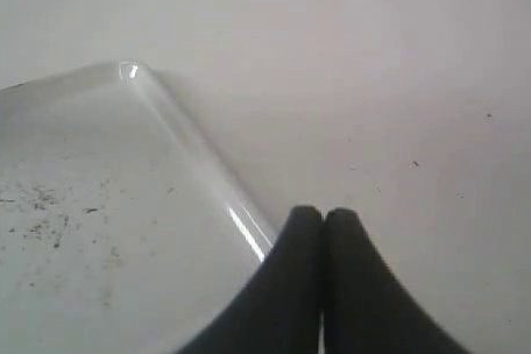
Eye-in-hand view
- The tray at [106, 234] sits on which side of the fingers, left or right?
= left
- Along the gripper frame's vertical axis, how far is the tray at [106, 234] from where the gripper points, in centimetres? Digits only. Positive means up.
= -10.8
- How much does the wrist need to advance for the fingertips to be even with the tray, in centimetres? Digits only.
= 17.1
